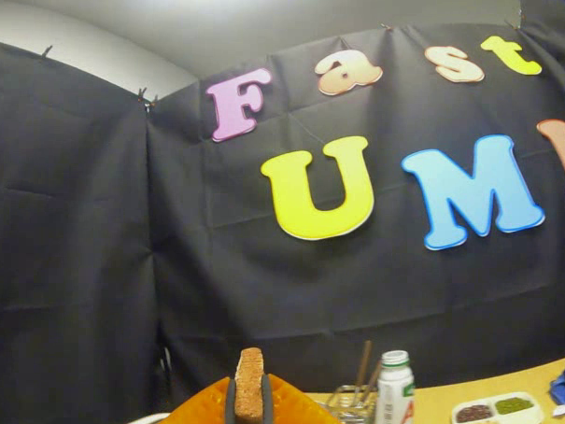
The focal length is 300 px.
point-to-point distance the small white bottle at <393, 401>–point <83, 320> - 72.9 cm
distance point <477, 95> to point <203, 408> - 99.6 cm
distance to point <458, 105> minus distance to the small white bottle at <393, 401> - 39.7 cm
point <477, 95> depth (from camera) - 68.2 cm
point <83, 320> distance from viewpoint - 59.5 cm
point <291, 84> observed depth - 94.3 cm
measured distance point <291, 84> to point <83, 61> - 115.9 cm
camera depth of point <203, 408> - 9.2 cm
